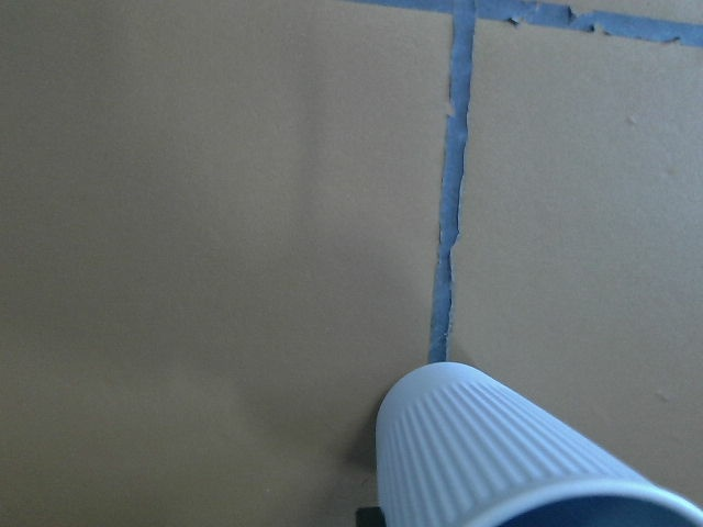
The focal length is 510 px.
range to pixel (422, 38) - 21 cm
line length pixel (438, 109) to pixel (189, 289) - 12 cm
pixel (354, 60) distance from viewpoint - 21 cm
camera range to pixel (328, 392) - 21 cm
